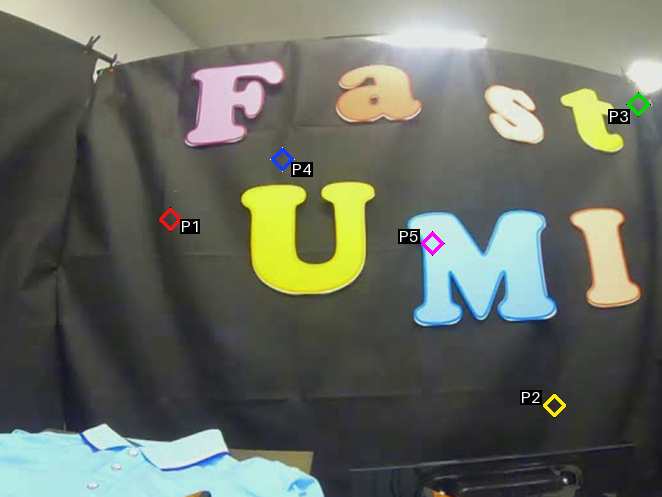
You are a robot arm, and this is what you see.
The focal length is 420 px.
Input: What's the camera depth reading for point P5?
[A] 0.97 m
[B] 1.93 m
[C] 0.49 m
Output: A
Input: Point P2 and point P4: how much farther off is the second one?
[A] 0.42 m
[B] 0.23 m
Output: B
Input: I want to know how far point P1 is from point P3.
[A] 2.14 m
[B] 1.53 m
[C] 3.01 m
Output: B
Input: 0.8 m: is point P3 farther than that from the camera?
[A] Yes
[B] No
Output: A
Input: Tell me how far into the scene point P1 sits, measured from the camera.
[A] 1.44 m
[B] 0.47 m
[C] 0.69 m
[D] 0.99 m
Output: D
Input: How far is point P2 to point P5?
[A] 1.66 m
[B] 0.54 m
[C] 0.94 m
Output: B
